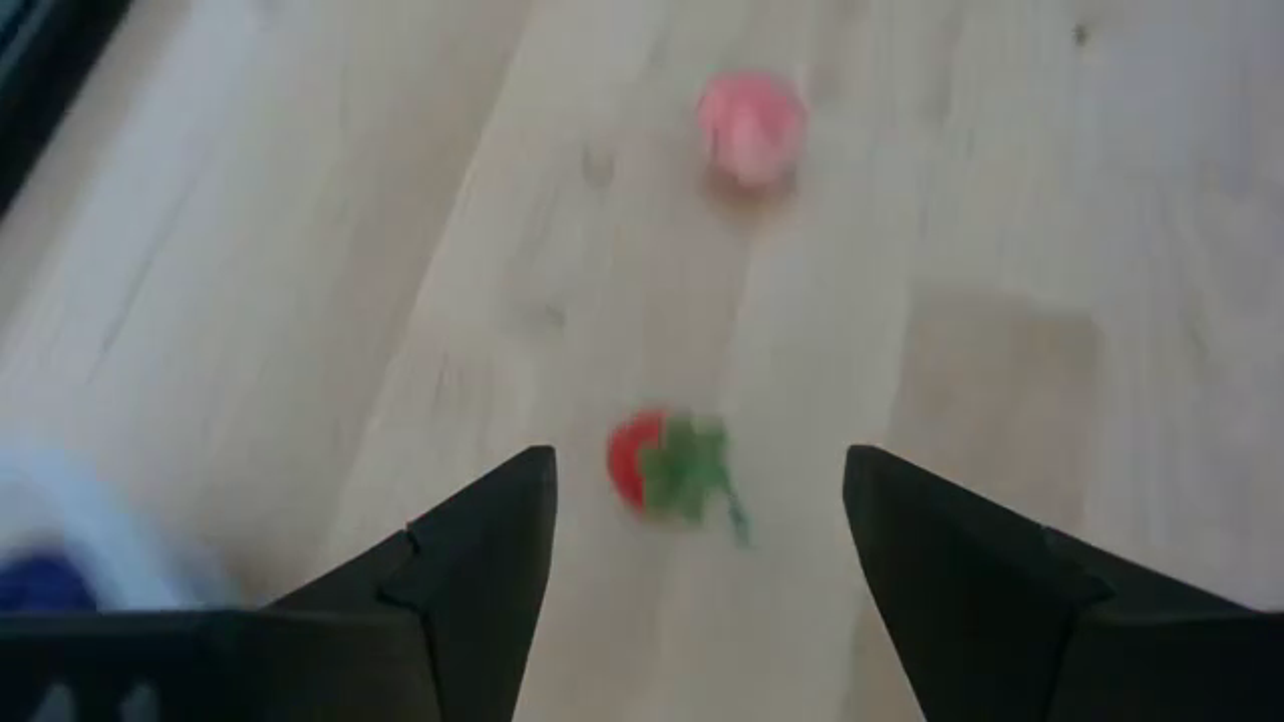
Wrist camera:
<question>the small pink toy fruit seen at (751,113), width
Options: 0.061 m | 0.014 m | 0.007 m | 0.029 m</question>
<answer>0.029 m</answer>
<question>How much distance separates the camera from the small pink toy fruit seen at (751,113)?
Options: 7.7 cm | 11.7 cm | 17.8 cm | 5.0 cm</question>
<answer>17.8 cm</answer>
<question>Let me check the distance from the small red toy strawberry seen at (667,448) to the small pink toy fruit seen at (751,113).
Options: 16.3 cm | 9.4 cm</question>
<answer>9.4 cm</answer>
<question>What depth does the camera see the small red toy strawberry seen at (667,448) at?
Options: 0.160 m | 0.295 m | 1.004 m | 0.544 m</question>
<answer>0.160 m</answer>
